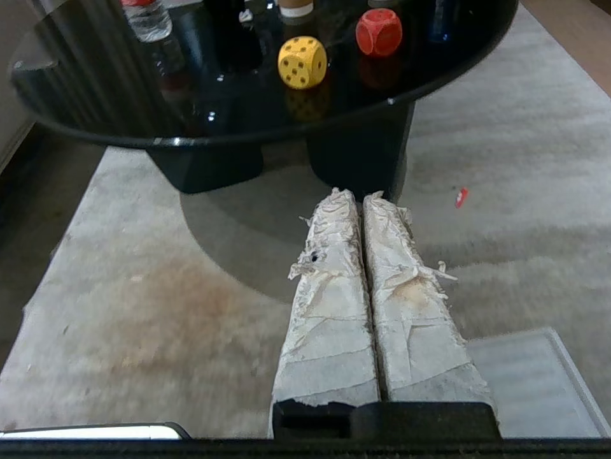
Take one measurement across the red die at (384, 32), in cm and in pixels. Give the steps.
Actual span ≈ 6.5 cm
Endpoints: (356, 32), (401, 32)
Span in pixels = 401 - 356 = 45 px
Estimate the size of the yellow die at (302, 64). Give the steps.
Actual span ≈ 6.6 cm
Endpoints: (302, 36), (302, 88)
Span in pixels = 88 - 36 = 52 px
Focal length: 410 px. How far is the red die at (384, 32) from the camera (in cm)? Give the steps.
Distance = focal length * actual span / span in pixels = 410 * 6.5 / 45 = 59.2 cm
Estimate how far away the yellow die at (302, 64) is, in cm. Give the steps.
Distance = focal length * actual span / span in pixels = 410 * 6.6 / 52 = 52.0 cm
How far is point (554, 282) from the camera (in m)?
0.807
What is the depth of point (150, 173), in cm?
118.9
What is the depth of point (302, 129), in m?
0.508
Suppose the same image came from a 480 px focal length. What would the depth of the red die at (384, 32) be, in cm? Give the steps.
Distance = focal length * actual span / span in pixels = 480 * 6.5 / 45 = 69.3 cm
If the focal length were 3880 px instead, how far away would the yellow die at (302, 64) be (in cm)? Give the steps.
Distance = focal length * actual span / span in pixels = 3880 * 6.6 / 52 = 492.5 cm
